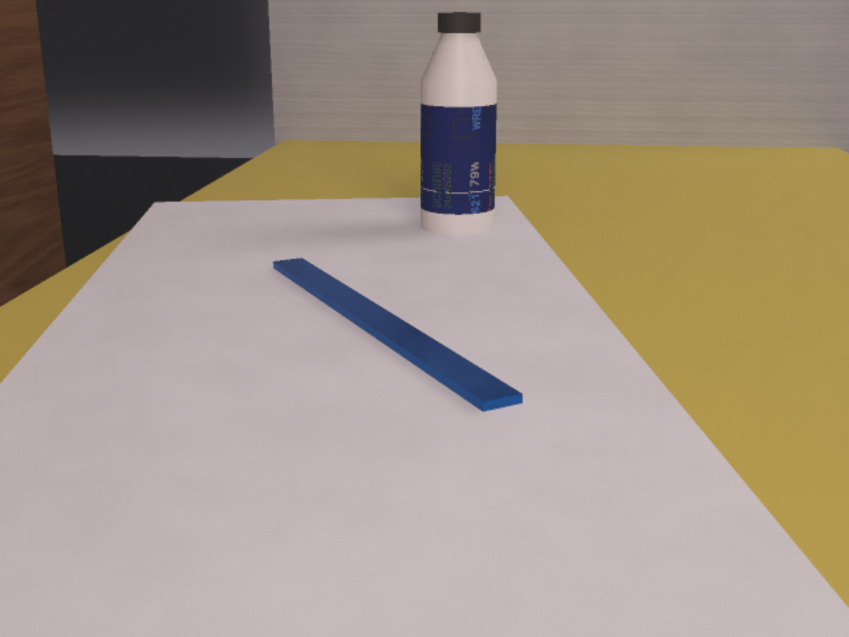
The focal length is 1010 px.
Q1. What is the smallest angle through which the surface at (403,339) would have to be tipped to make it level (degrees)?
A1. 1

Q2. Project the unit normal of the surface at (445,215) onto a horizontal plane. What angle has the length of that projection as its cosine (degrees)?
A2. 1

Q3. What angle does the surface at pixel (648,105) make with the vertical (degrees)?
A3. 0

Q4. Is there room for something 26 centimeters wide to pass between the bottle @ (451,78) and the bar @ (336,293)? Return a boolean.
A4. False

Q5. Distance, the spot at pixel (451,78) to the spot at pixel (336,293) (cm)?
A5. 20

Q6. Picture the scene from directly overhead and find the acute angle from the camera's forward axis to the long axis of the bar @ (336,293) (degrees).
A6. 28

